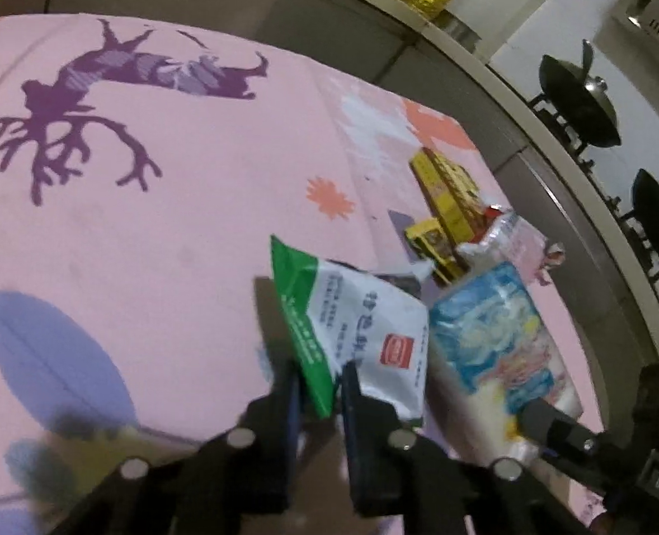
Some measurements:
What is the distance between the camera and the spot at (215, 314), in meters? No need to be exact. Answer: 0.13 meters.
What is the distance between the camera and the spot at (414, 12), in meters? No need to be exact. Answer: 0.61 meters.
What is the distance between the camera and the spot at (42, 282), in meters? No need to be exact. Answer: 0.09 meters.
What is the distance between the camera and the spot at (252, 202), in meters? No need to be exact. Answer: 0.17 meters.
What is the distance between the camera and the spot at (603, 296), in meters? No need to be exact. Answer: 0.53 meters.
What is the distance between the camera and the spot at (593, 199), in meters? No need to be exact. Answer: 0.51 meters.
